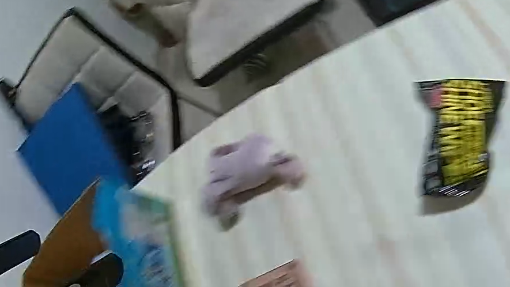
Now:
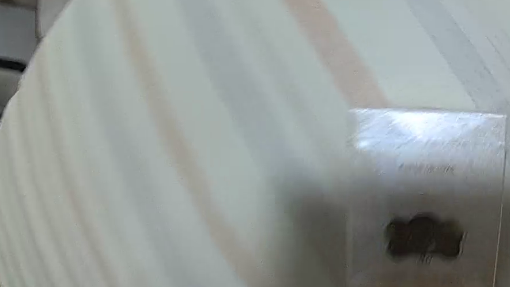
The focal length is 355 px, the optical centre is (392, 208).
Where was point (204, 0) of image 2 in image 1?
[480, 77]
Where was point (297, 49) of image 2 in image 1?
out of view
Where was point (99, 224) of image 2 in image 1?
[383, 178]
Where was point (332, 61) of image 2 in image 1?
out of view
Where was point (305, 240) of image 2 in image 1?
out of view
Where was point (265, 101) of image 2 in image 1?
out of view
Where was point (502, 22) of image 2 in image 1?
out of view
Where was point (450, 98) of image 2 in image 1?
out of view
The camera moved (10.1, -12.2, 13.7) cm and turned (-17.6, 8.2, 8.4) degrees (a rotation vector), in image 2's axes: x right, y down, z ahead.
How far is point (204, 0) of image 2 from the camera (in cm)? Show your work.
Same point in image 1: (480, 77)
Lens distortion: too large to triangulate
Depth: about 12.4 cm
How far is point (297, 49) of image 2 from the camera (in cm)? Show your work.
Same point in image 1: out of view, so can't triangulate
Depth: about 12.5 cm
